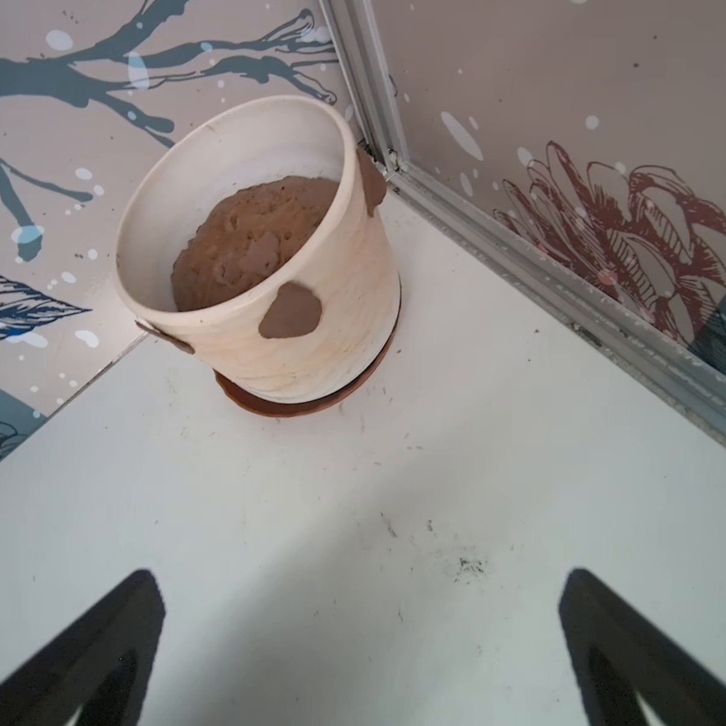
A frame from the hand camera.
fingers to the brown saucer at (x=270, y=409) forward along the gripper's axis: 10.4 in
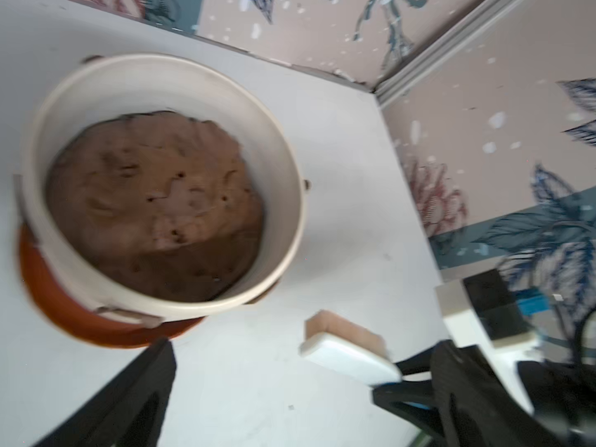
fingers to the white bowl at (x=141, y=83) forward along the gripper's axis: 7.7 in
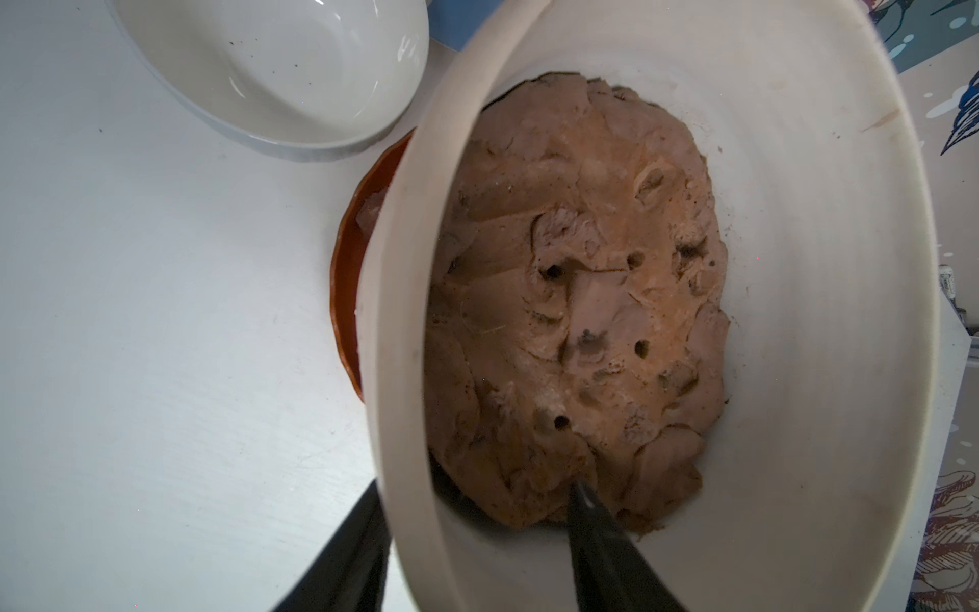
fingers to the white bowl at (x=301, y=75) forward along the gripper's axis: 6.3 in
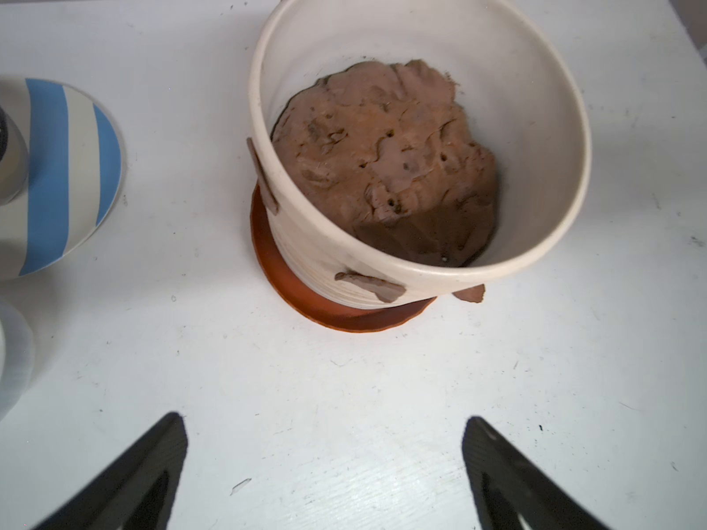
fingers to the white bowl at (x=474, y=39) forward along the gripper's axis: 7.9 in
